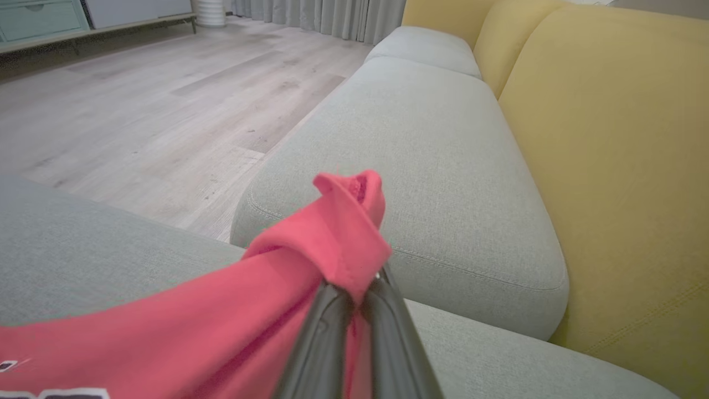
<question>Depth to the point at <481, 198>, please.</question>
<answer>~46.6 centimeters</answer>
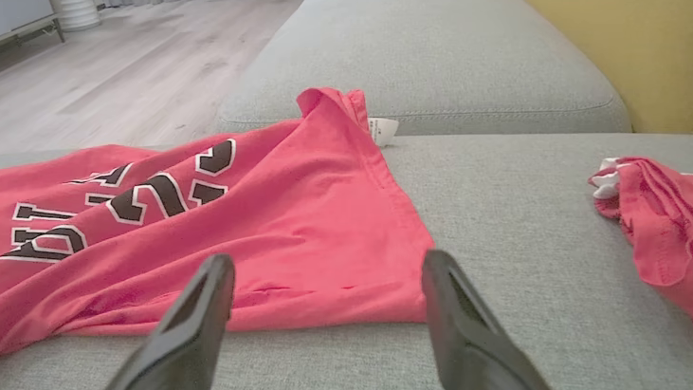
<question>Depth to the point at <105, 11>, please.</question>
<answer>~360.3 centimeters</answer>
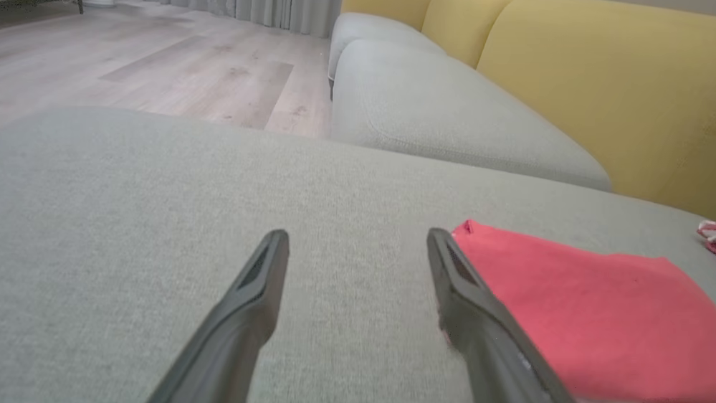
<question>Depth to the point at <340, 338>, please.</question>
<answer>~20.3 centimeters</answer>
